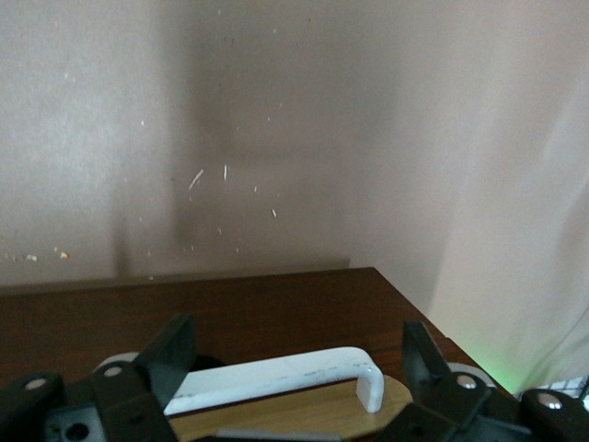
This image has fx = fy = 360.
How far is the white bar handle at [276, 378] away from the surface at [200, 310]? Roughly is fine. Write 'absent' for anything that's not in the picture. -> Approx. 10 centimetres
